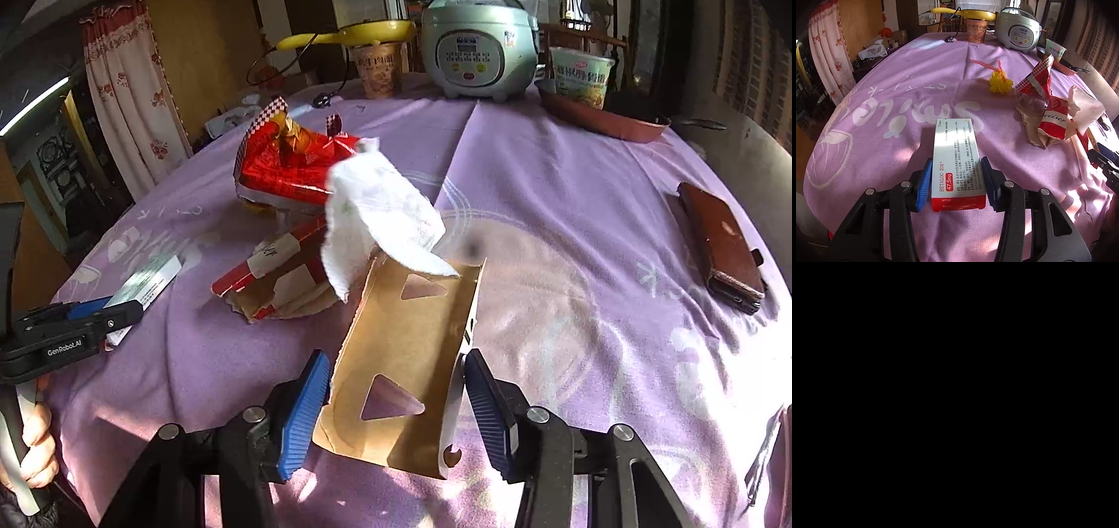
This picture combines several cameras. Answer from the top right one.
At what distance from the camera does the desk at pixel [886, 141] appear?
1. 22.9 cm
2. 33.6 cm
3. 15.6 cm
3. 15.6 cm
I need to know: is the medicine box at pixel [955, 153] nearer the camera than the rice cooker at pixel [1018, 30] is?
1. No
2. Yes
2. Yes
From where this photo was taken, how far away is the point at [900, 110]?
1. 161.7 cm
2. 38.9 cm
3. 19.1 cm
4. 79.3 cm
3. 19.1 cm
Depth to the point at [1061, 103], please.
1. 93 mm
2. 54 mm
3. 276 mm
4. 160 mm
4. 160 mm
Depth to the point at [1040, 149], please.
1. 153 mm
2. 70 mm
1. 153 mm
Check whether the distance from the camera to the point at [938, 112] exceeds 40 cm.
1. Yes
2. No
2. No
